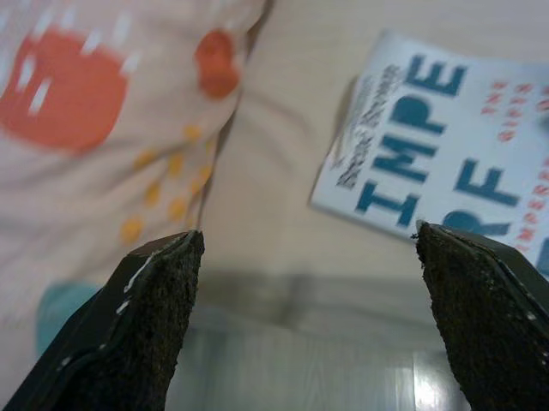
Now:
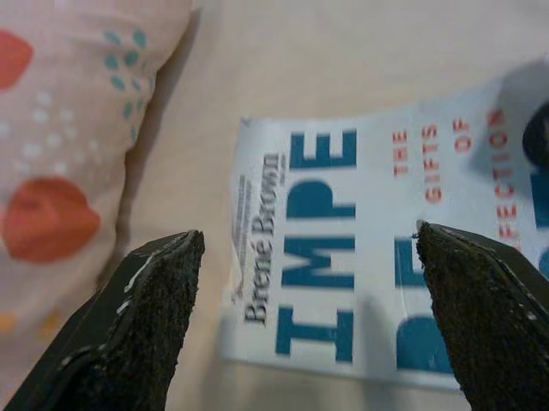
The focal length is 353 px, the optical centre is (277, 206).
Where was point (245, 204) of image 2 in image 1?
[362, 100]
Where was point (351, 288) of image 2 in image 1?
[421, 182]
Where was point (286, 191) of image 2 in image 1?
[394, 99]
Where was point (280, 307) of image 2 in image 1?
[367, 182]
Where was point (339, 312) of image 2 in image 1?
[409, 195]
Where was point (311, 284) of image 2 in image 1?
[394, 172]
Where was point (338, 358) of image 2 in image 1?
[399, 222]
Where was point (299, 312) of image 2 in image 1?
[379, 189]
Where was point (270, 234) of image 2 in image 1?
[374, 128]
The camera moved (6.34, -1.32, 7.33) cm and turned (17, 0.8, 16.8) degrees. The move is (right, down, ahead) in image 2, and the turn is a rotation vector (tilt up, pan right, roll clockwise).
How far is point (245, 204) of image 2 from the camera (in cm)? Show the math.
Same point in image 1: (362, 100)
Lens distortion: small
Without the rotation = (362, 100) rotated by (-17, -0.8, -16.8) degrees = (335, 188)
Parallax in x = 335 − 245 = 90 px
Pixels from centre = 335 − 277 = 58 px
Depth = (focal length × move right − pixels from centre × move ahead) / parallax = (353 × 6.34 − 58 × 7.33) / 90 = (2238.02 − 425.14) / 90 = 1812.88 / 90 = 20.1 cm
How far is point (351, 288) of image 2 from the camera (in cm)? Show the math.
Same point in image 1: (421, 182)
Lens distortion: small
Without the rotation = (421, 182) rotated by (-17, -0.8, -16.8) degrees = (418, 246)
Parallax in x = 418 − 351 = 67 px
Pixels from centre = 418 − 277 = 141 px
Depth = (focal length × move right − pixels from centre × move ahead) / parallax = (353 × 6.34 − 141 × 7.33) / 67 = (2238.02 − 1033.53) / 67 = 1204.49 / 67 = 18.0 cm
